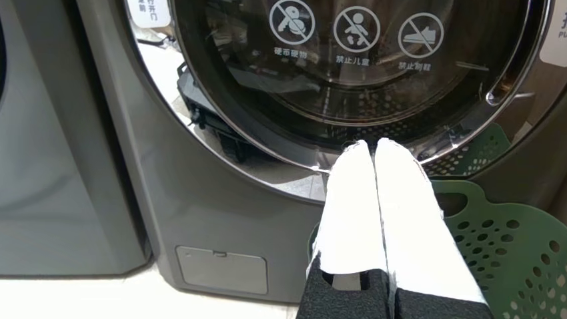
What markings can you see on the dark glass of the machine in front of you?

It has a row of white circular prohibition symbols with Chinese text beneath them.

I want to know how far the basket at (542,291) is from the camera. Round it.

63 cm

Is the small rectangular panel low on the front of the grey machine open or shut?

The small rectangular panel is shut.

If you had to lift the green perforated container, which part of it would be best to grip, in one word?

Rim

